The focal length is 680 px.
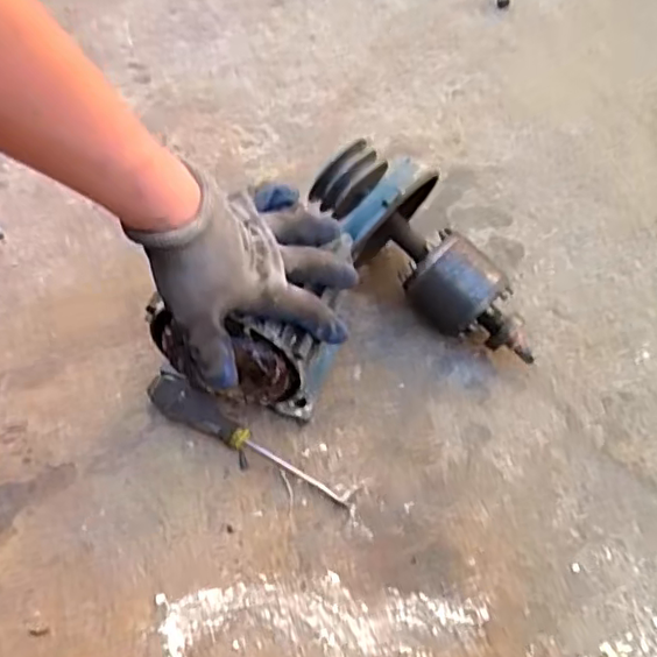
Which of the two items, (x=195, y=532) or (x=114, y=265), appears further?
(x=114, y=265)

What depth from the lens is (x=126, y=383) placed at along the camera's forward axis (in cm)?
61.0

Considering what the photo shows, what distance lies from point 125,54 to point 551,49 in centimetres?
53.4

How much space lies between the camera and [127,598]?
51.3cm

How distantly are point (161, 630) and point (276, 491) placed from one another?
133mm

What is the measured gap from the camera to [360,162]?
0.606 m

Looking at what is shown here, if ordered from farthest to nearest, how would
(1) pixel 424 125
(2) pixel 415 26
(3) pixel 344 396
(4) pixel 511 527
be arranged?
1. (2) pixel 415 26
2. (1) pixel 424 125
3. (3) pixel 344 396
4. (4) pixel 511 527

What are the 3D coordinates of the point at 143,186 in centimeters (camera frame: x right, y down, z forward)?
(-10.0, -7.7, 37.1)

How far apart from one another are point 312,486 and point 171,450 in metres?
0.123

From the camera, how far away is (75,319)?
0.650m

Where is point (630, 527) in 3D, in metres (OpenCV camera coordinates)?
(0.235, 0.155, 0.533)

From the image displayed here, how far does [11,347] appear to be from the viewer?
628mm

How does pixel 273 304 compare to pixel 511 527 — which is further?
pixel 511 527

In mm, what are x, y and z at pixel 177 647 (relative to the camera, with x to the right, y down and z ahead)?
(-109, 231, 495)

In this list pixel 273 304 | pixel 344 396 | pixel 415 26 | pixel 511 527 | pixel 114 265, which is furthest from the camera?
pixel 415 26

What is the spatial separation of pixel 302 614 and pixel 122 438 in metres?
0.208

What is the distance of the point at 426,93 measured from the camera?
81.9 centimetres

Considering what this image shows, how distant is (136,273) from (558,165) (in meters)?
0.458

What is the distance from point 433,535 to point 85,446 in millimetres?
297

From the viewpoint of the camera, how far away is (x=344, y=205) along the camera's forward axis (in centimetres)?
60.6

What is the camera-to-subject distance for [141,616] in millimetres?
507

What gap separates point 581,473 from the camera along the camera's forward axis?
0.558 meters

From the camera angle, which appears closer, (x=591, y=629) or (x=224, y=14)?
(x=591, y=629)
